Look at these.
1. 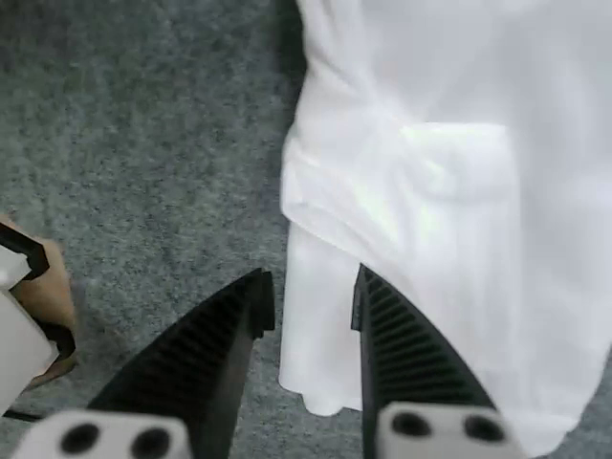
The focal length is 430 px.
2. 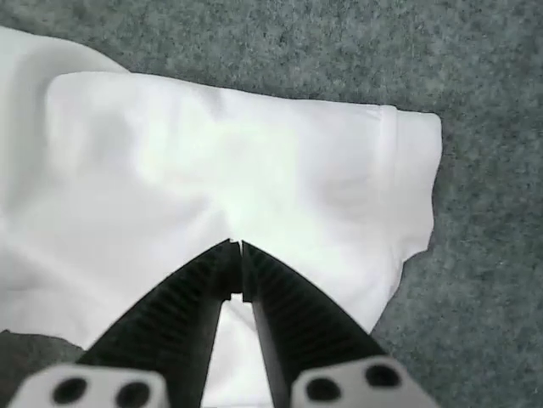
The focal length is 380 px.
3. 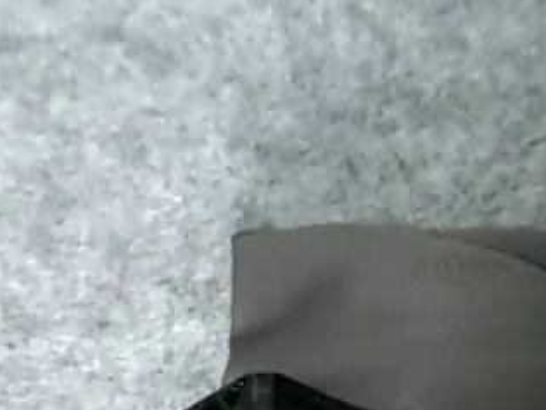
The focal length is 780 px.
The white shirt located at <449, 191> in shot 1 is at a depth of 16 cm.
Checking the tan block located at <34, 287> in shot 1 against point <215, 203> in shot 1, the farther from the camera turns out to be the tan block located at <34, 287> in shot 1.
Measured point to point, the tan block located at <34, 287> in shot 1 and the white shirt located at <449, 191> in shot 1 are 20 cm apart.
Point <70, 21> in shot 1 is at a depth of 15 cm.
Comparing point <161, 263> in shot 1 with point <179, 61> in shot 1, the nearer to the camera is point <179, 61> in shot 1.
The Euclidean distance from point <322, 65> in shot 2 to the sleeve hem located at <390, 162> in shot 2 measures 6 cm.
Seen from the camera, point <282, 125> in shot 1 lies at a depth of 16 cm.
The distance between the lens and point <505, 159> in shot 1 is 15 cm.
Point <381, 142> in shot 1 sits 15 cm from the camera.
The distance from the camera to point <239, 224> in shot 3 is 11 cm.
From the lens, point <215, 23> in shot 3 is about 11 cm away.
